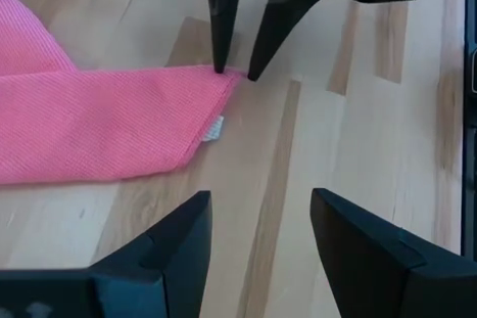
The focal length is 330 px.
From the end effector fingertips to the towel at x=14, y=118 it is 16.7 centimeters.
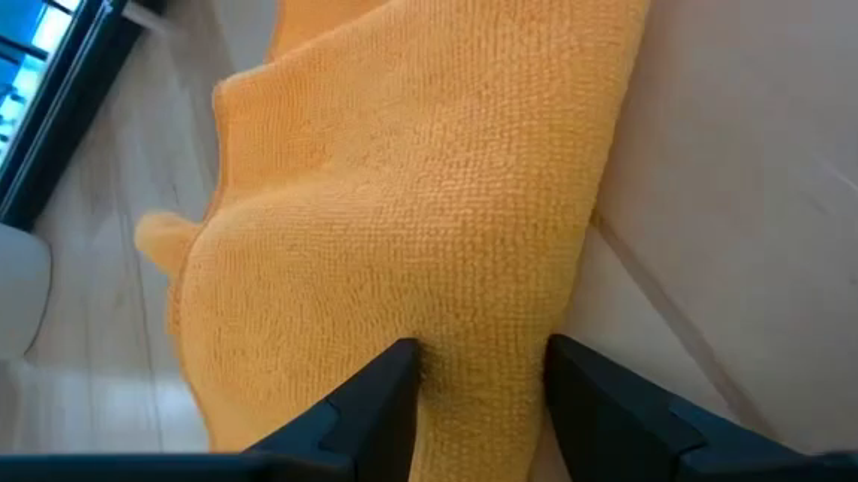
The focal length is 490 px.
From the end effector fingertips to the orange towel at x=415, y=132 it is 5.7 centimeters.
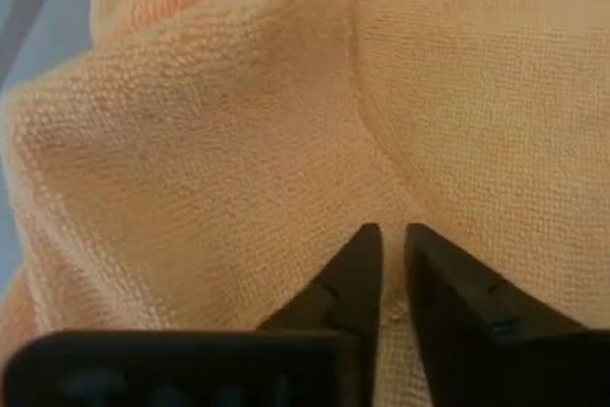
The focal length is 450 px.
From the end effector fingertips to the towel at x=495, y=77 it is 6.4 centimeters.
